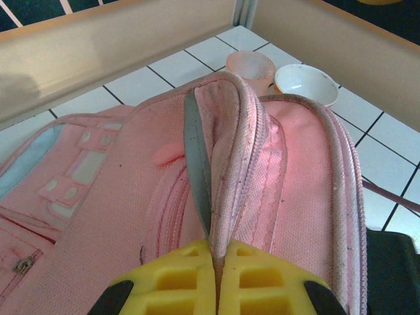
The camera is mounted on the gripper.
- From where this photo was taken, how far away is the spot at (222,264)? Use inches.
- 3 in
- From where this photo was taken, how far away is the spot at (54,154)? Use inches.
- 13 in
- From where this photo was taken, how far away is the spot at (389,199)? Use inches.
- 16 in
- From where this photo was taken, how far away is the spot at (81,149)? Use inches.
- 13 in
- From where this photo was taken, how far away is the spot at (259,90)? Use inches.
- 16 in
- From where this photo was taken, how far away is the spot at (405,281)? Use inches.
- 4 in
